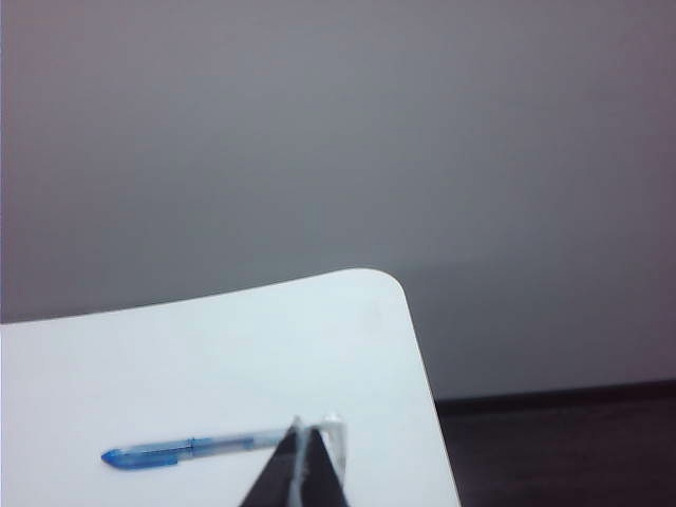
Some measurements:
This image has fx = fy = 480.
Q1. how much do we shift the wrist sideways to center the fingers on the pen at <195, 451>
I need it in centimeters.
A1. The off-center distance of the pen at <195, 451> from the gripper centerline is 9.7 cm left.

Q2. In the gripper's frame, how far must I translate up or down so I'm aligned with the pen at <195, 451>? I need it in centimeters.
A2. In the gripper's own frame, the vertical correction needed to align with the pen at <195, 451> is 21.0 cm down.

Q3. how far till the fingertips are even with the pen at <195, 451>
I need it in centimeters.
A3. The remaining forward travel before the fingers are even with the pen at <195, 451> is 14.8 cm.

